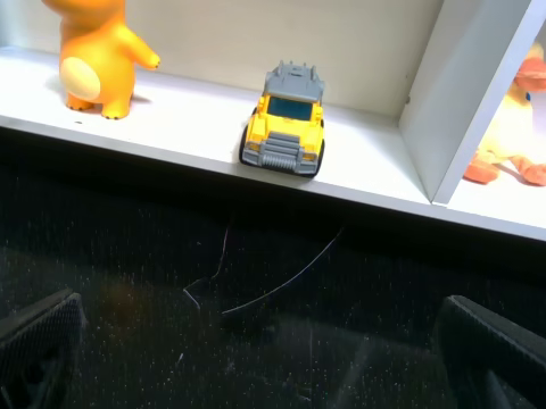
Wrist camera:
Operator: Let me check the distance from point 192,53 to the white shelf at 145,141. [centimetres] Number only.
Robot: 19.3
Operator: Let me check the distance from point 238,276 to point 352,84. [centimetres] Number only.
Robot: 26.8
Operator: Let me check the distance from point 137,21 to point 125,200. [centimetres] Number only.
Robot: 22.5
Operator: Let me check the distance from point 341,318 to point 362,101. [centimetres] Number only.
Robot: 26.9
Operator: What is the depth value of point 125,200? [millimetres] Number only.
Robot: 387
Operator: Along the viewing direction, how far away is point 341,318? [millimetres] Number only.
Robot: 306
